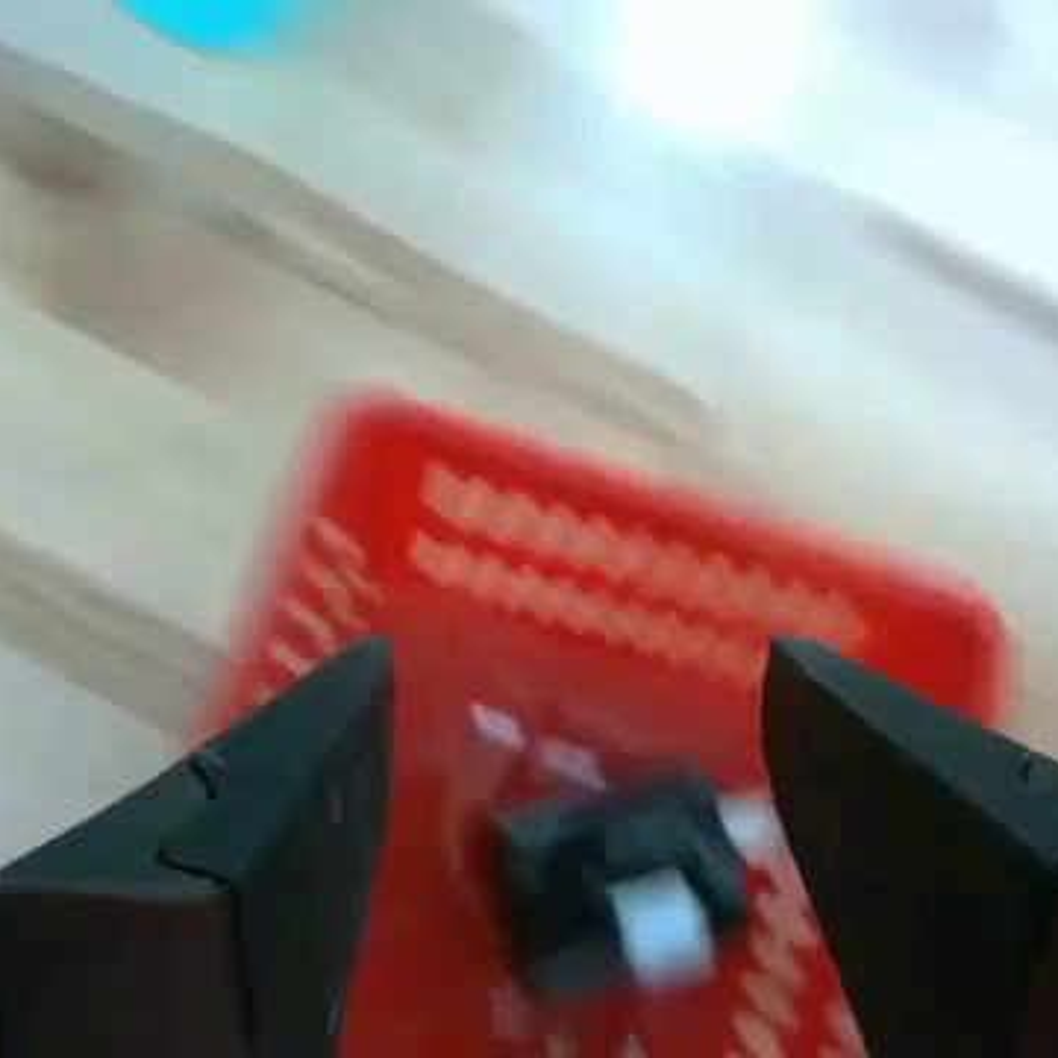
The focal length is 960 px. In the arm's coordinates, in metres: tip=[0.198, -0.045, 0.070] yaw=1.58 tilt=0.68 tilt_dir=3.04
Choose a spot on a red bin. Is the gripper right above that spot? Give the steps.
Red bin: pixel (571, 706)
Going straight down, the gripper lands at: (518, 749)
Error right in the image ≈ 0.011 m
Error up in the image ≈ 0.009 m
Image right, in the arm's axes = (cos(yaw), sin(yaw)) = (cos(1.58), sin(1.58)) = (-0.009, 1.000)
Image up, in the arm's axes = (-sin(yaw), cos(yaw)) = (-1.000, -0.009)
Move = error right × image right + error up × image up = 0.011 × (-0.009, 1.000) + 0.009 × (-1.000, -0.009) = (-0.009, 0.011) m
Goal = tip + move = (0.198, -0.045) + (-0.009, 0.011) = (0.189, -0.034) m
Length of the move = √((-0.009)² + 0.011²) = 0.014 m
Lined up (within 0.02 m)? 0.014 < 0.02, so yes
